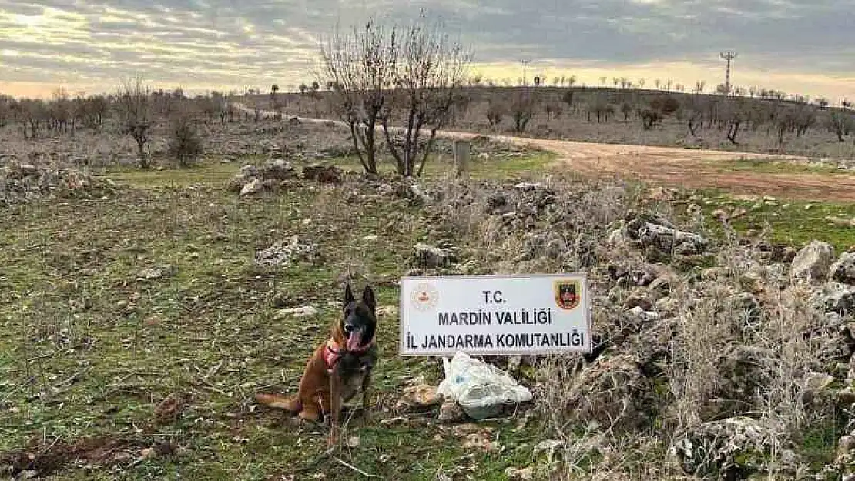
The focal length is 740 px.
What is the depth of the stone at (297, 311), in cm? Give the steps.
Edges: (278, 313), (317, 309)
Physical size ≈ 31.4 cm
Size in pixels = √((317 - 278)² + (313 - 309)²) = 39 px
Depth = focal length · physical size / size in pixels = 740 · 31.4 / 39 = 595.8 cm
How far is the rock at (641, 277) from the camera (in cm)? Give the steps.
Edges: (630, 275), (656, 275)
Physical size ≈ 19.6 cm
Size in pixels = 656 - 630 = 26 px
Depth = focal length · physical size / size in pixels = 740 · 19.6 / 26 = 557.8 cm
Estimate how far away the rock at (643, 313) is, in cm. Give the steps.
Edges: (629, 309), (657, 318)
Physical size ≈ 17.9 cm
Size in pixels = √((657 - 629)² + (318 - 309)²) = 29 px
Depth = focal length · physical size / size in pixels = 740 · 17.9 / 29 = 456.8 cm
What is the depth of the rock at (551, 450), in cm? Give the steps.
Edges: (534, 446), (563, 446)
Physical size ≈ 13.4 cm
Size in pixels = 563 - 534 = 29 px
Depth = focal length · physical size / size in pixels = 740 · 13.4 / 29 = 341.9 cm
